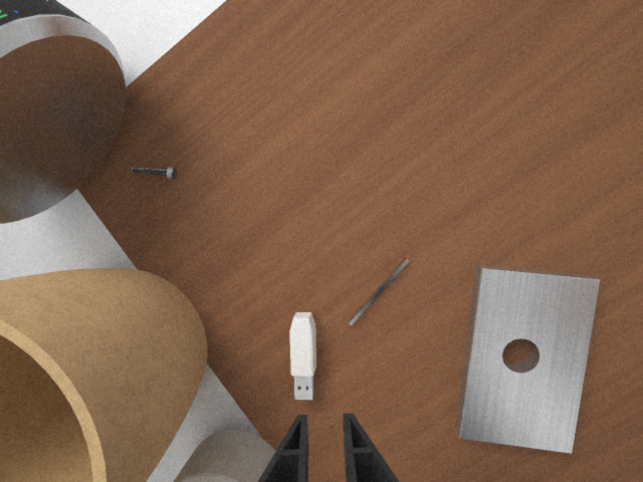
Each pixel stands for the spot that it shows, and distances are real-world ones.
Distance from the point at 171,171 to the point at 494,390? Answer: 0.169 m.
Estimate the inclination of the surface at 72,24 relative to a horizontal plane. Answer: 80 degrees.
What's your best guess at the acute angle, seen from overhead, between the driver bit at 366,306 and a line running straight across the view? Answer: 50 degrees.
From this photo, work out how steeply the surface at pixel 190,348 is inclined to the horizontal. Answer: 82 degrees.
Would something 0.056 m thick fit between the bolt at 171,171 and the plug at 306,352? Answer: Yep.
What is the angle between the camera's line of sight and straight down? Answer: 9 degrees.
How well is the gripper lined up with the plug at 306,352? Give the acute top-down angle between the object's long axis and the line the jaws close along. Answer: 90 degrees.
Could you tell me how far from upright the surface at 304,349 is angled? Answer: 89 degrees.
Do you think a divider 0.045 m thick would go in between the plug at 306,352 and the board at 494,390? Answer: Yep.
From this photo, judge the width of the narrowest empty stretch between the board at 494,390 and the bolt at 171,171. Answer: 0.139 m.
